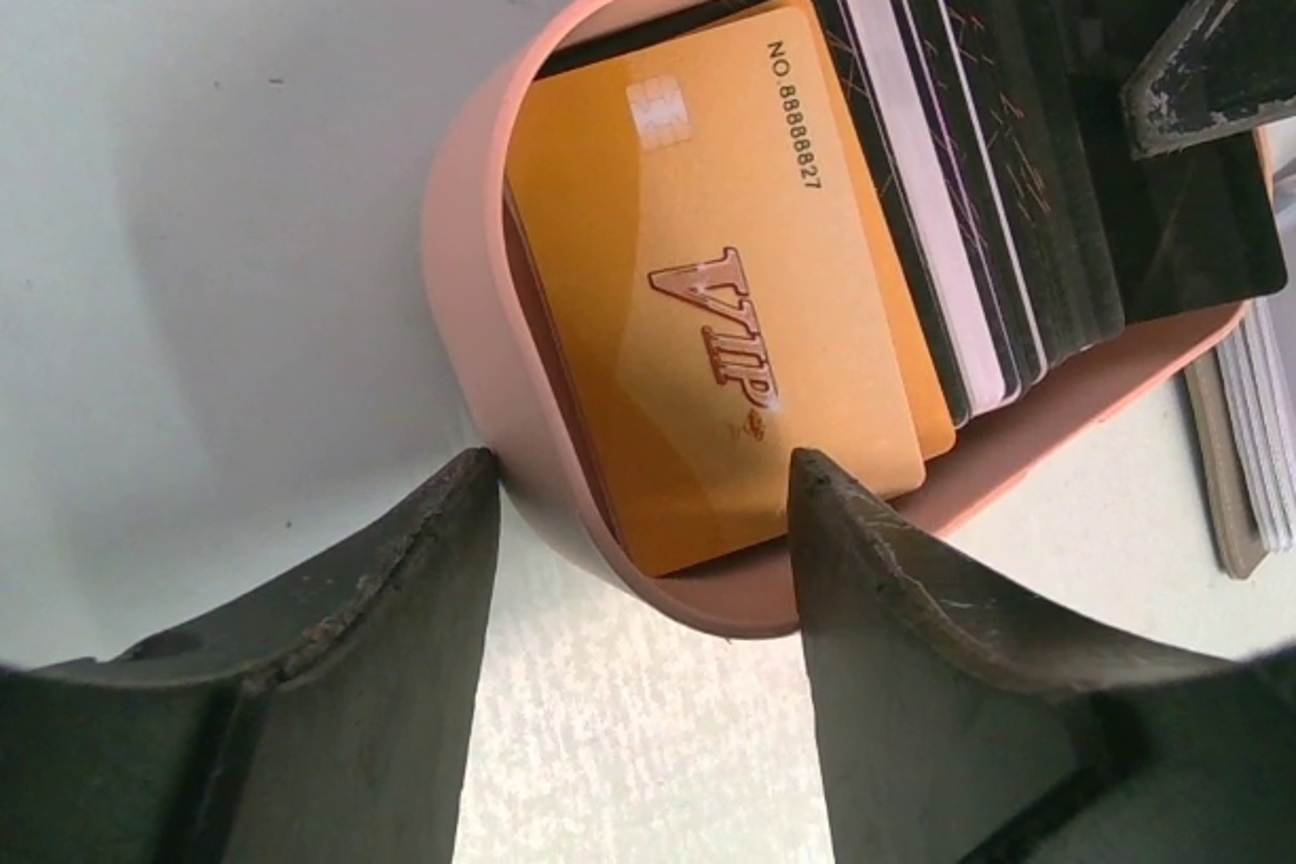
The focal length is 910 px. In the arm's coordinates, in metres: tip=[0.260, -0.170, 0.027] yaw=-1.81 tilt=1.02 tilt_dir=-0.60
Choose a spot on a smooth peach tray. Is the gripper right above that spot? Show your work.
Smooth peach tray: at (730, 598)
Spot straight below the gripper: (633, 467)
Error right in the image ≈ 0.010 m
Error up in the image ≈ -0.020 m
Image right, in the arm's axes = (cos(yaw), sin(yaw)) = (cos(-1.81), sin(-1.81)) = (-0.237, -0.972)
Image up, in the arm's axes = (-sin(yaw), cos(yaw)) = (0.972, -0.237)
Move = error right × image right + error up × image up = 0.010 × (-0.237, -0.972) + (-0.020) × (0.972, -0.237) = (-0.022, -0.005) m
New position = tip + move = (0.260, -0.170) + (-0.022, -0.005) = (0.238, -0.175) m
Distance to move = √((-0.022)² + (-0.005)²) = 0.023 m
Lined up (within 0.02 m)? 0.023 ≥ 0.02, so no
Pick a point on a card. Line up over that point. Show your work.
Card: at (688, 197)
Spot straight below the gripper: (633, 467)
Error right in the image ≈ 0.005 m
Error up in the image ≈ 0.044 m
Image right, in the arm's axes = (cos(yaw), sin(yaw)) = (cos(-1.81), sin(-1.81)) = (-0.237, -0.972)
Image up, in the arm's axes = (-sin(yaw), cos(yaw)) = (0.972, -0.237)
Move = error right × image right + error up × image up = 0.005 × (-0.237, -0.972) + 0.044 × (0.972, -0.237) = (0.042, -0.015) m
New position = tip + move = (0.260, -0.170) + (0.042, -0.015) = (0.302, -0.185) m
Distance to move = √(0.042² + (-0.015)²) = 0.045 m
Lined up before the move (within 0.02 m)? 0.045 ≥ 0.02, so no
